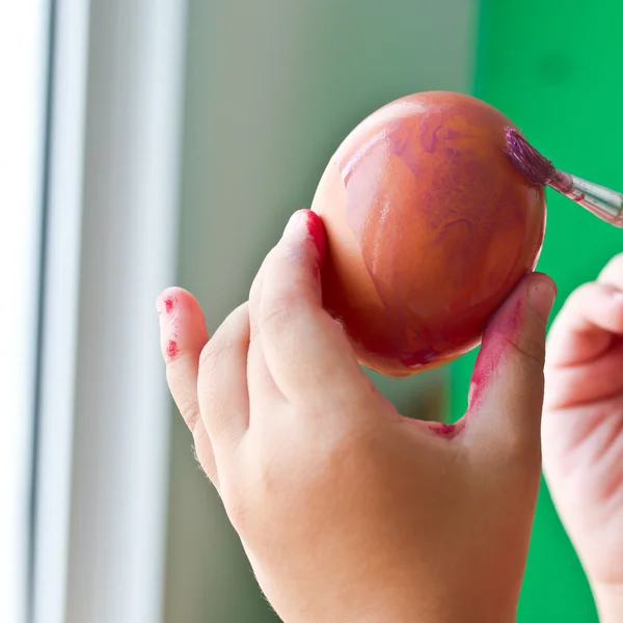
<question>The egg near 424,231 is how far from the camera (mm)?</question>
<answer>217 millimetres from the camera.</answer>
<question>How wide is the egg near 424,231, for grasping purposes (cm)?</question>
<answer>Something like 4.4 centimetres.</answer>
